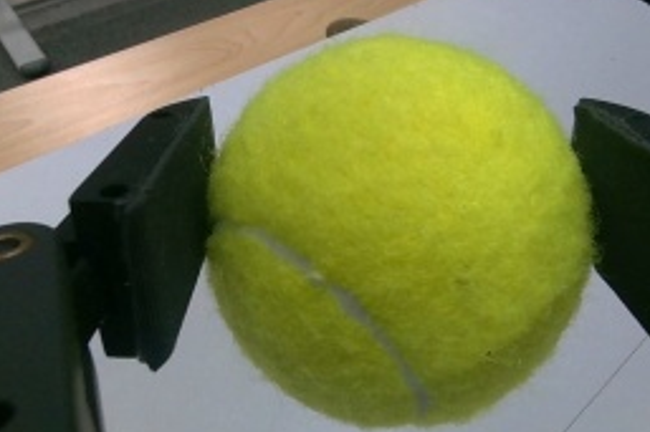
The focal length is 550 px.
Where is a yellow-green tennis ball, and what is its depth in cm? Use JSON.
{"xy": [398, 243], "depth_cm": 8.1}
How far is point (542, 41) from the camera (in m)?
0.463
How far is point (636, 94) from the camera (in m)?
0.426
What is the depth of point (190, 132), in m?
0.097
